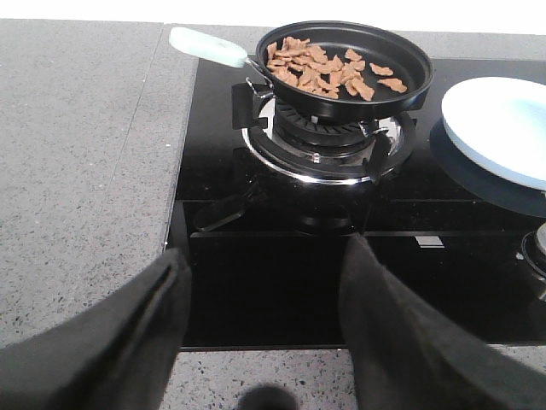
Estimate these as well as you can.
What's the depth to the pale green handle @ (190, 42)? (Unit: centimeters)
32.8 cm
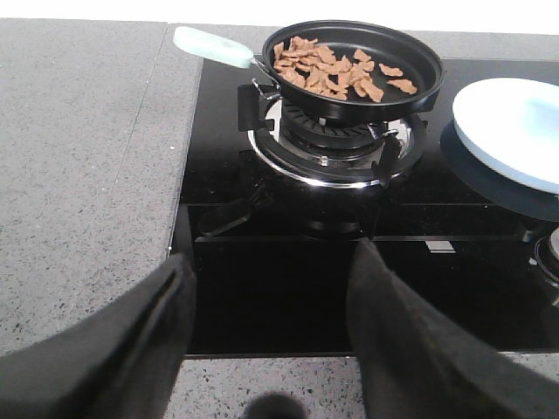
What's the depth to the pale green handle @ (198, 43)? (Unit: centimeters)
32.8 cm
